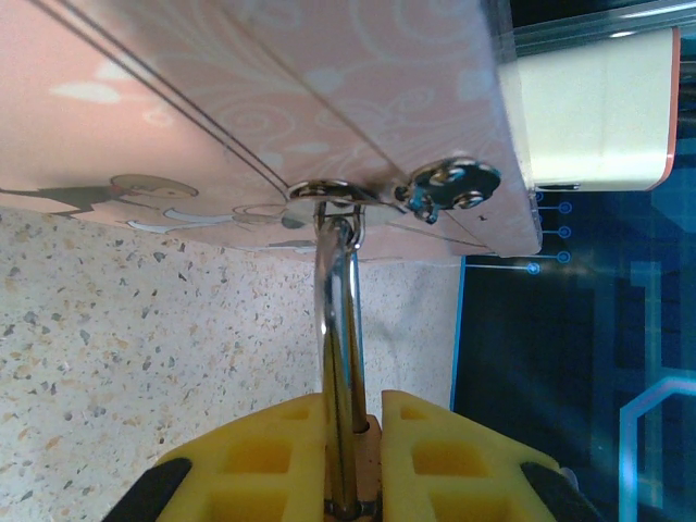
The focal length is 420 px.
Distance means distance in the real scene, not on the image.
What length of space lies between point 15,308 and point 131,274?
3.2 centimetres

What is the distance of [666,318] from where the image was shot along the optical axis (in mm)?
535

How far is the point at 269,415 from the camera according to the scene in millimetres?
78

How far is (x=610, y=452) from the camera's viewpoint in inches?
20.78

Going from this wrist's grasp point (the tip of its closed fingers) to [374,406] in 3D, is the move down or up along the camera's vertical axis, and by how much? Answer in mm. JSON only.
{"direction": "down", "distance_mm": 73}

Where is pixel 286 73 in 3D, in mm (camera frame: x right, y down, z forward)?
(-6, -18, 40)

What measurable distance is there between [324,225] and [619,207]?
2.126 ft

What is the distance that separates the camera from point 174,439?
14.4 cm

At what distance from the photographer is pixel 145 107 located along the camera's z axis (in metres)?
0.047

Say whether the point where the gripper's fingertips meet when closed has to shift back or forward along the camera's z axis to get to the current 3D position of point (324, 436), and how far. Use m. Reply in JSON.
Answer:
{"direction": "back", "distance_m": 0.024}

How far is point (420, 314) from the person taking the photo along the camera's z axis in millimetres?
412

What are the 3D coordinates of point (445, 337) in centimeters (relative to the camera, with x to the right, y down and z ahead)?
(11.8, 9.3, 51.2)

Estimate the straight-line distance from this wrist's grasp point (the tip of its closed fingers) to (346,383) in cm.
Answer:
3.1

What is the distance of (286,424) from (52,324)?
0.074 meters

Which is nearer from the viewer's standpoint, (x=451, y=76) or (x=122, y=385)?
(x=451, y=76)

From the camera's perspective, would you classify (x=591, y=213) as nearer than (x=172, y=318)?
No

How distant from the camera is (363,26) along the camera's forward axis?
34mm

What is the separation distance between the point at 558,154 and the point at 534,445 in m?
0.392

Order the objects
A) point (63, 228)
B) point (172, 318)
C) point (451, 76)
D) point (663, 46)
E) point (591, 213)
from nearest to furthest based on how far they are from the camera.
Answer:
point (451, 76), point (63, 228), point (172, 318), point (663, 46), point (591, 213)

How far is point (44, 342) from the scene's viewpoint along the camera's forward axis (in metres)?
0.106

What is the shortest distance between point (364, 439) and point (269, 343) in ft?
0.410

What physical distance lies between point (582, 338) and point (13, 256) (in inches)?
24.59

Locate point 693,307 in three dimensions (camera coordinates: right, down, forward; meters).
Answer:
(0.434, 0.059, 0.526)

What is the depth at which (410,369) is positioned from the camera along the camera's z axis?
0.388 m

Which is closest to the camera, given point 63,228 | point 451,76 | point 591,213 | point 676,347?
point 451,76

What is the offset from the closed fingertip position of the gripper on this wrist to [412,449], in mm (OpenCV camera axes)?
(9, -4, -26)

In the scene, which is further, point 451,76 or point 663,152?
point 663,152
